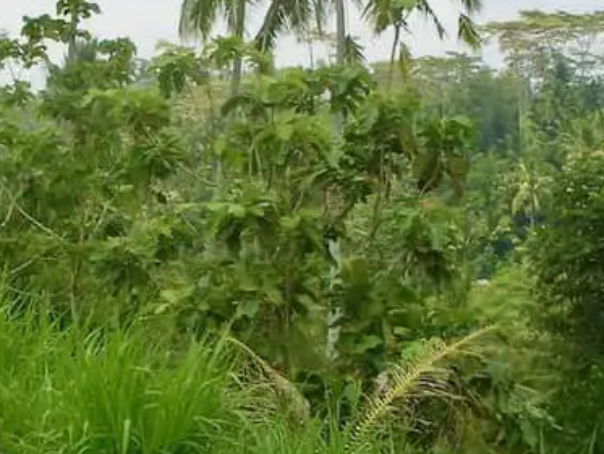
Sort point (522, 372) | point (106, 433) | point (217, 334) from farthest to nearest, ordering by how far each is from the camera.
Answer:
1. point (522, 372)
2. point (217, 334)
3. point (106, 433)

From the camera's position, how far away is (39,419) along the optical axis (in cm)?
625

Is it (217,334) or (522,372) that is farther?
(522,372)

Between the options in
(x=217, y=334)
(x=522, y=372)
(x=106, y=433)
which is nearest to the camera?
(x=106, y=433)

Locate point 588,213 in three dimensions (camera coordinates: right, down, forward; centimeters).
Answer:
(187, -9, 844)

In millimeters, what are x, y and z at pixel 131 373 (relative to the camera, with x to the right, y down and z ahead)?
(-851, 734, 6179)

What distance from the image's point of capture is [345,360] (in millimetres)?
7275

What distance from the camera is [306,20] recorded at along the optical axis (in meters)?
30.0

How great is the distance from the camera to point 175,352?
6.97 meters

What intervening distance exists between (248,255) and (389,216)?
0.87 m

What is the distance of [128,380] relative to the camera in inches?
241

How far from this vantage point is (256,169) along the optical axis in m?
7.81

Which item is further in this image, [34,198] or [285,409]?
[34,198]

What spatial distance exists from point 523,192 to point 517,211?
3693 mm

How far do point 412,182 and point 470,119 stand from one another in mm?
538

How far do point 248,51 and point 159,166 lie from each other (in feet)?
3.58

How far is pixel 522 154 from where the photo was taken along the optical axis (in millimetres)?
48412

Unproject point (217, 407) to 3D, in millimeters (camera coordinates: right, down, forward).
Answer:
(-424, 905, 6230)

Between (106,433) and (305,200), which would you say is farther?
(305,200)

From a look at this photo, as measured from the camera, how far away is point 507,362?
7.82 metres

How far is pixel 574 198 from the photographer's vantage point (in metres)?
8.63

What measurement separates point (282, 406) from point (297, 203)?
148 centimetres

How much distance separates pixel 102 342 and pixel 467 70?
59.2 metres
